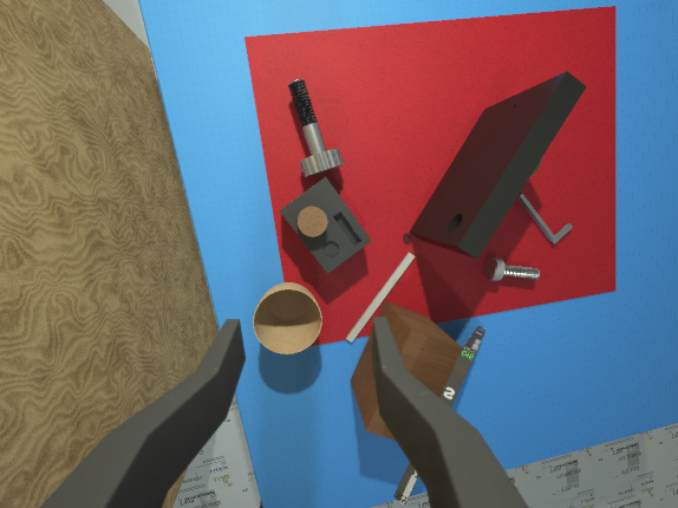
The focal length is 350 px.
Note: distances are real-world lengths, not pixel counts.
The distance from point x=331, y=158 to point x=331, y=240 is 3.5 inches.
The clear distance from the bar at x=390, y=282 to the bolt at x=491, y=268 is 3.9 inches.
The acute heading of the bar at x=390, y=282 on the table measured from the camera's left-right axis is 54 deg.
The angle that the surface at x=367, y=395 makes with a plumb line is 0 deg.
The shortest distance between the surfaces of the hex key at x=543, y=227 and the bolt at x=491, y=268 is 1.7 inches.
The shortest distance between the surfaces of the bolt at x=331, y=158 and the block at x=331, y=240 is 0.3 inches.
